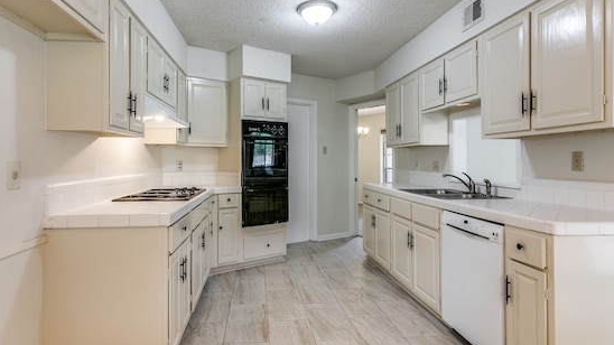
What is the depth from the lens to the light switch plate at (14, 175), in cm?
143.9
